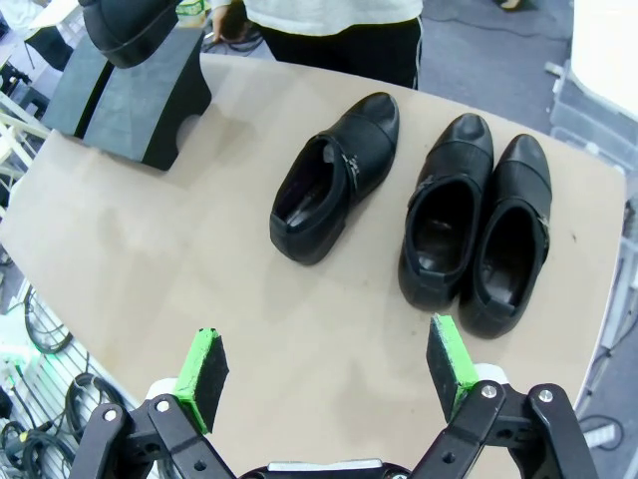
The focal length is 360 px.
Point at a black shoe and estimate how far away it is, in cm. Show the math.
Position in the image: (346, 160)
Edge pixels: (303, 148), (365, 196)
Apparent size = √((365 - 303)² + (196 - 148)²) = 78 px
Real size ≈ 9.4 cm
Distance = focal length × real size / apparent size = 360 × 9.4 / 78 = 43.4 cm
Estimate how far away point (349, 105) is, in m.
0.522
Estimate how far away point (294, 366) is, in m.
0.414
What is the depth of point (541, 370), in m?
0.345
